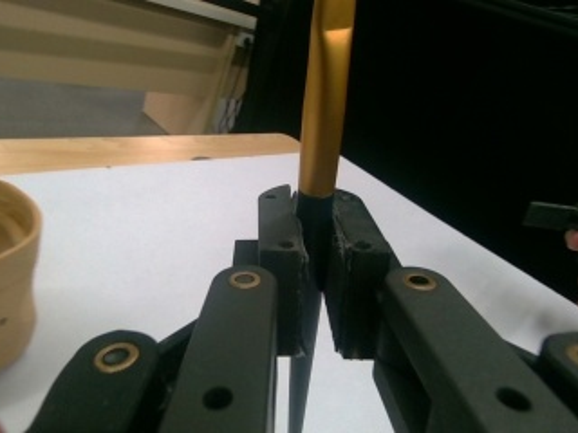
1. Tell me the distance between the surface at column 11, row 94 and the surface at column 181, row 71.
95.9 cm
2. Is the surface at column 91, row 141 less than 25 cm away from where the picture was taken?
no
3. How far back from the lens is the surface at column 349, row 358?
8.9 cm
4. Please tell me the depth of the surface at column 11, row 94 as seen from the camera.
190.8 cm
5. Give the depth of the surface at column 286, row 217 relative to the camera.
9.6 cm
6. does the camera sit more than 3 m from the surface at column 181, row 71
no
